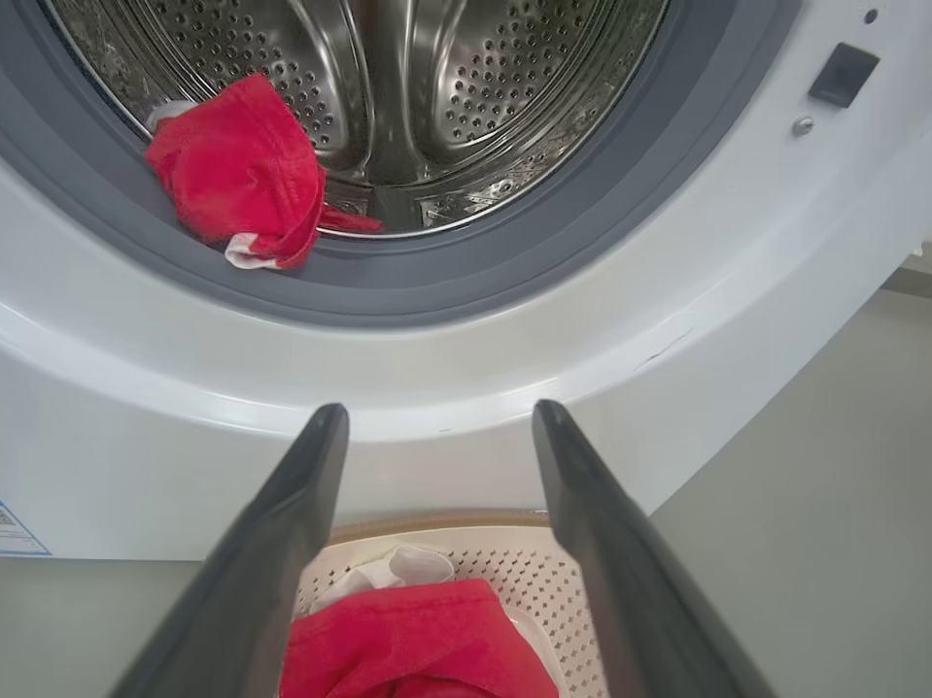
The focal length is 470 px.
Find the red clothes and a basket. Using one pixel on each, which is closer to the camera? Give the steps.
Red clothes: at (240, 169), depth ≈ 23.0 cm
Basket: at (516, 573), depth ≈ 42.6 cm
Depths: 23.0 < 42.6
Answer: red clothes
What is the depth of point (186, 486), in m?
0.33
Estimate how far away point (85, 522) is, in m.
0.36
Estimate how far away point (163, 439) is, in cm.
28.5
